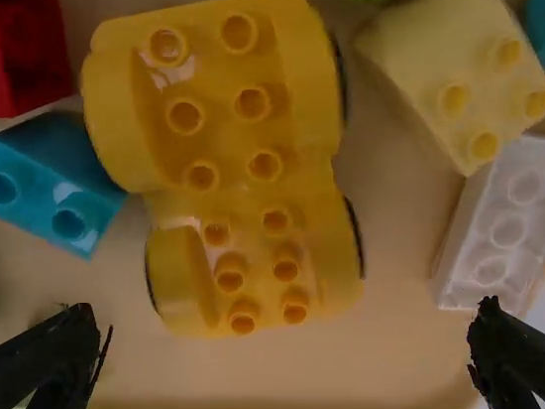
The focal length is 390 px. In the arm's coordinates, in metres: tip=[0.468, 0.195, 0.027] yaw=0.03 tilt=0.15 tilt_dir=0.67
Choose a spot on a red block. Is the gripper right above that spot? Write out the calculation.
Red block: pixel (12, 59)
Going straight down, the gripper lands at: (276, 288)
Error right in the picture ≈ -0.056 m
Error up in the picture ≈ 0.063 m
Picture right, in the arm's axes = (cos(yaw), sin(yaw)) = (cos(0.03), sin(0.03)) = (1.000, 0.030)
Picture up, in the arm's axes = (-sin(yaw), cos(yaw)) = (-0.030, 1.000)
Move = error right · picture right + error up · picture up = -0.056 · (1.000, 0.030) + 0.063 · (-0.030, 1.000) = (-0.058, 0.061) m
New position = tip + move = (0.468, 0.195) + (-0.058, 0.061) = (0.410, 0.256) m
Length of the move = √((-0.058)² + 0.061²) = 0.084 m
Lined up (within 0.02 m)? 0.084 ≥ 0.02, so no
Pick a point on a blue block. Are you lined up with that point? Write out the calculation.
Blue block: pixel (39, 178)
Going straight down, the gripper lands at: (276, 288)
Error right in the picture ≈ -0.055 m
Error up in the picture ≈ 0.037 m
Picture right, in the arm's axes = (cos(yaw), sin(yaw)) = (cos(0.03), sin(0.03)) = (1.000, 0.030)
Picture up, in the arm's axes = (-sin(yaw), cos(yaw)) = (-0.030, 1.000)
Move = error right · picture right + error up · picture up = -0.055 · (1.000, 0.030) + 0.037 · (-0.030, 1.000) = (-0.056, 0.035) m
New position = tip + move = (0.468, 0.195) + (-0.056, 0.035) = (0.412, 0.230) m
Length of the move = √((-0.056)² + 0.035²) = 0.066 m
Lined up (within 0.02 m)? 0.066 ≥ 0.02, so no
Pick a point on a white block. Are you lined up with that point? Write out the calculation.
White block: pixel (518, 204)
Going straight down, the gripper lands at: (276, 288)
Error right in the picture ≈ 0.081 m
Error up in the picture ≈ 0.016 m
Picture right, in the arm's axes = (cos(yaw), sin(yaw)) = (cos(0.03), sin(0.03)) = (1.000, 0.030)
Picture up, in the arm's axes = (-sin(yaw), cos(yaw)) = (-0.030, 1.000)
Move = error right · picture right + error up · picture up = 0.081 · (1.000, 0.030) + 0.016 · (-0.030, 1.000) = (0.081, 0.018) m
New position = tip + move = (0.468, 0.195) + (0.081, 0.018) = (0.549, 0.213) m
Length of the move = √(0.081² + 0.018²) = 0.083 m
Lined up (within 0.02 m)? 0.083 ≥ 0.02, so no
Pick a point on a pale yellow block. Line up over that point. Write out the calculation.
Pale yellow block: pixel (459, 60)
Going straight down, the gripper lands at: (276, 288)
Error right in the picture ≈ 0.049 m
Error up in the picture ≈ 0.061 m
Picture right, in the arm's axes = (cos(yaw), sin(yaw)) = (cos(0.03), sin(0.03)) = (1.000, 0.030)
Picture up, in the arm's axes = (-sin(yaw), cos(yaw)) = (-0.030, 1.000)
Move = error right · picture right + error up · picture up = 0.049 · (1.000, 0.030) + 0.061 · (-0.030, 1.000) = (0.047, 0.062) m
New position = tip + move = (0.468, 0.195) + (0.047, 0.062) = (0.515, 0.257) m
Length of the move = √(0.047² + 0.062²) = 0.078 m
Already lined up (within 0.02 m)? 0.078 ≥ 0.02, so no
